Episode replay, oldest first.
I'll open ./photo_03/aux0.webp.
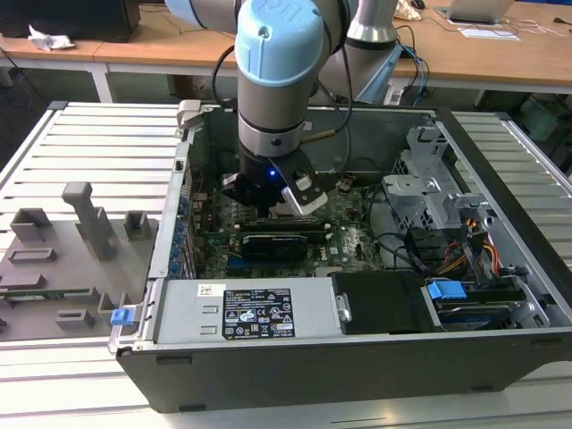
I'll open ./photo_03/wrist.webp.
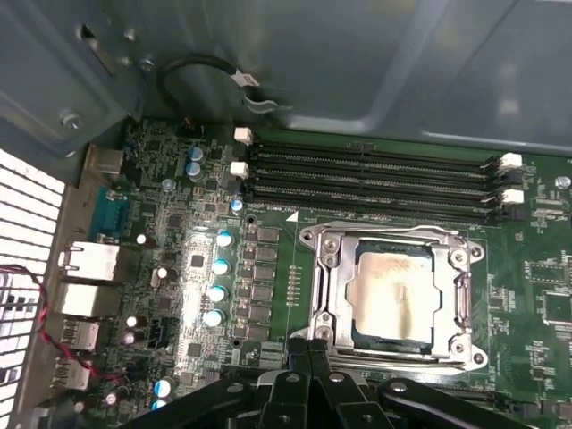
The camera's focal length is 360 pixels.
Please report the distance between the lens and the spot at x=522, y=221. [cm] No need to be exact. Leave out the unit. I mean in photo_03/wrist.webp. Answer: 18
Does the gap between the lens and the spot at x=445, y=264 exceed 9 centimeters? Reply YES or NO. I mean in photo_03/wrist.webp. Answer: YES.
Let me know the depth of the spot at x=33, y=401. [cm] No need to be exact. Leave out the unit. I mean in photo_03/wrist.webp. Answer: 15
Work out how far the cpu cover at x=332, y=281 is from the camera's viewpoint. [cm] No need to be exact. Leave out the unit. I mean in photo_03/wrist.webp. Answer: 19
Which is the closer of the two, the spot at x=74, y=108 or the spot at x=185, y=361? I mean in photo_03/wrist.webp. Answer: spot at x=74, y=108
